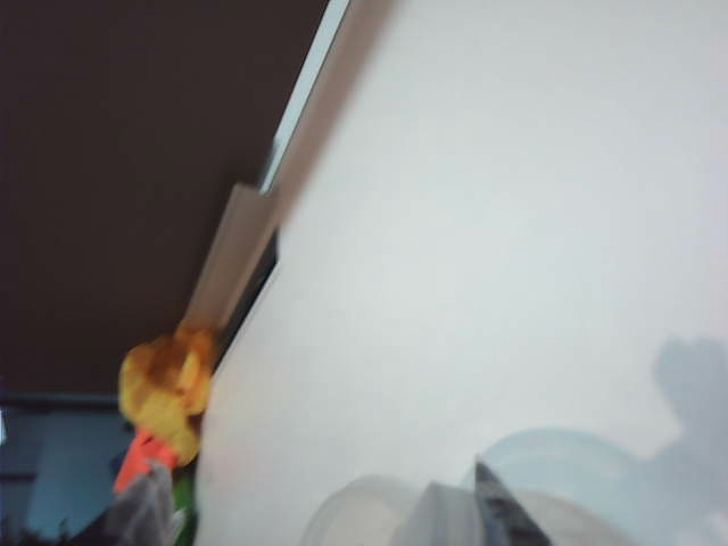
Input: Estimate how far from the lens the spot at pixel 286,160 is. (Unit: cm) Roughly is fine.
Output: Somewhere near 62 cm.
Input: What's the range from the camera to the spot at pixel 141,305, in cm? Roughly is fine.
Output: That's 86 cm.
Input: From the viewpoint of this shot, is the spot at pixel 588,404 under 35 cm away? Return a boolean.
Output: True
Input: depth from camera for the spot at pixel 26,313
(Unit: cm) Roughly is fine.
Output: Somewhere near 83 cm.
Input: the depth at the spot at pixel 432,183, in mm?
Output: It's about 301 mm away.
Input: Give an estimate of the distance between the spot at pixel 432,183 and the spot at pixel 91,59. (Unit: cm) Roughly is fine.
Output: Around 38 cm.
